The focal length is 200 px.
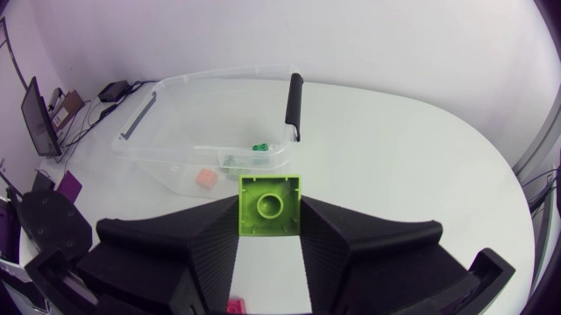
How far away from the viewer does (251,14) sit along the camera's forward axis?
455 millimetres

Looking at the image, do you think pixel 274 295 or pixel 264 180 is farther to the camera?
pixel 274 295

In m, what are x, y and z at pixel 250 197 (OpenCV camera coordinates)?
(-0.012, 0.026, 0.101)

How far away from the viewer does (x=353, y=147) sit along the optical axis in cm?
39.4

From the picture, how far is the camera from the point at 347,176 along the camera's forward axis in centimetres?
35.2

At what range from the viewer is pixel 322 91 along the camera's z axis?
1.746ft

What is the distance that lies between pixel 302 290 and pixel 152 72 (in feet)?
3.129

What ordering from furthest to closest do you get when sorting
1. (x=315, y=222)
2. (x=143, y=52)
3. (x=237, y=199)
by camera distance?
1. (x=143, y=52)
2. (x=237, y=199)
3. (x=315, y=222)

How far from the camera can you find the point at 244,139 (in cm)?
42.0

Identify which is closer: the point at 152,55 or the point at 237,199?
the point at 237,199

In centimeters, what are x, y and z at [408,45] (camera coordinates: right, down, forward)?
(35.0, -26.3, 37.7)

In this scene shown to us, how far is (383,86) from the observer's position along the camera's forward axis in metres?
0.500

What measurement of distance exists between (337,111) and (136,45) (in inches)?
33.24

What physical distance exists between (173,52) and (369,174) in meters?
0.752

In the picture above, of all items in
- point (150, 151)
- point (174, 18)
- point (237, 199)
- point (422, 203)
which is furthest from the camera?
point (174, 18)

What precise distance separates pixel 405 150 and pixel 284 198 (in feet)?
1.277

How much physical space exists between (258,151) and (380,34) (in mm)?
452

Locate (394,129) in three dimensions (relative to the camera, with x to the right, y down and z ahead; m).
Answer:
(0.288, -0.044, 0.410)

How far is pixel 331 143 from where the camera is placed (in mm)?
410

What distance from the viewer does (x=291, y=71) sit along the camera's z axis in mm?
289

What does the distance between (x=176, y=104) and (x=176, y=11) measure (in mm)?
389

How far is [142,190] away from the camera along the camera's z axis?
15.51 inches

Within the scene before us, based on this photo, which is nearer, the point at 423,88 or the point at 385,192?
the point at 385,192
